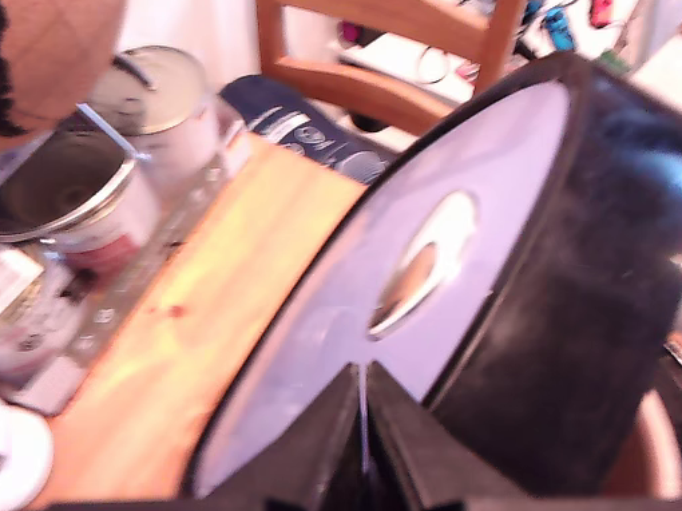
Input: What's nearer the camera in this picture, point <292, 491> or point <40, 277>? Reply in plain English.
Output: Going with point <292, 491>.
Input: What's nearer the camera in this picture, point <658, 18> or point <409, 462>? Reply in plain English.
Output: Going with point <409, 462>.
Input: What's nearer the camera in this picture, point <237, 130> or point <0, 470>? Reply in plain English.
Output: Going with point <0, 470>.
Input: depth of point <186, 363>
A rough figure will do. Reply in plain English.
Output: 507 millimetres, roughly.
